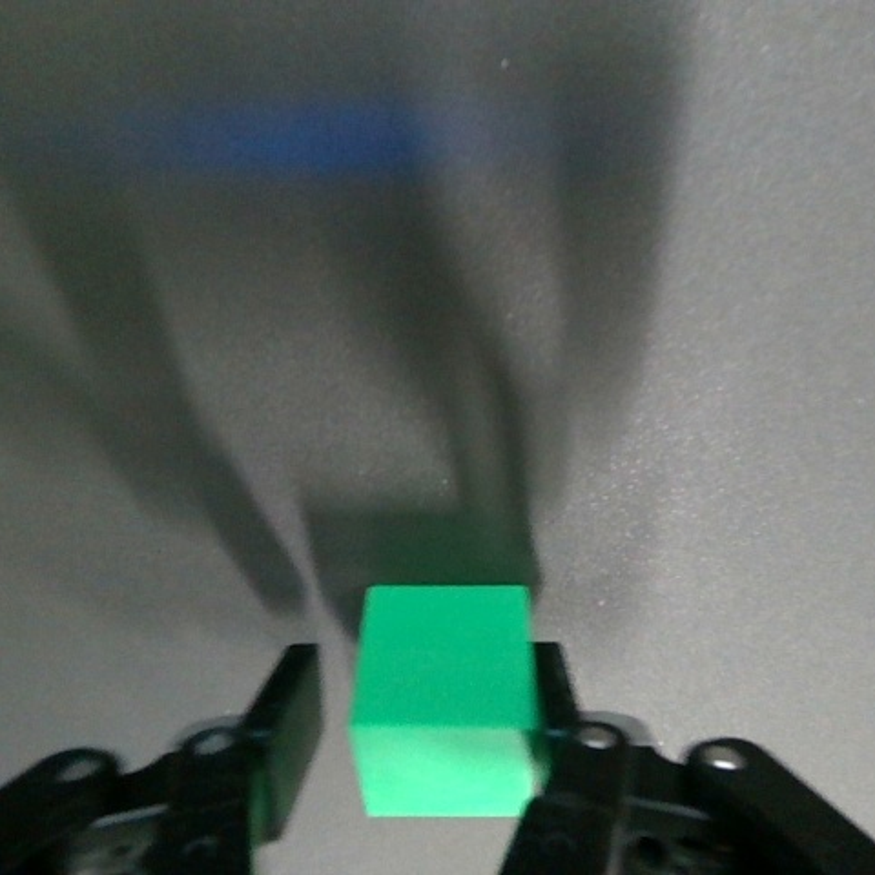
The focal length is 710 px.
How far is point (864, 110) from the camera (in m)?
0.096
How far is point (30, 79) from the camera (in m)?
0.096
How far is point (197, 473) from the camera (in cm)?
13.7
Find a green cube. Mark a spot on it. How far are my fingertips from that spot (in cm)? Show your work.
Where the fingertips would meet: pixel (426, 712), depth ≈ 16.4 cm
Green cube: pixel (443, 700), depth ≈ 13.6 cm
Forward = object depth - fingertip depth = 13.6 - 16.4 = -2.8 cm
Right of the fingertips ≈ 0.5 cm
Down from the fingertips ≈ -1.3 cm
Straight-line distance = sqrt(forward^2 + right^2 + down^2) = sqrt((-2.8)^2 + 0.5^2 + (-1.3)^2) = 3.1 cm
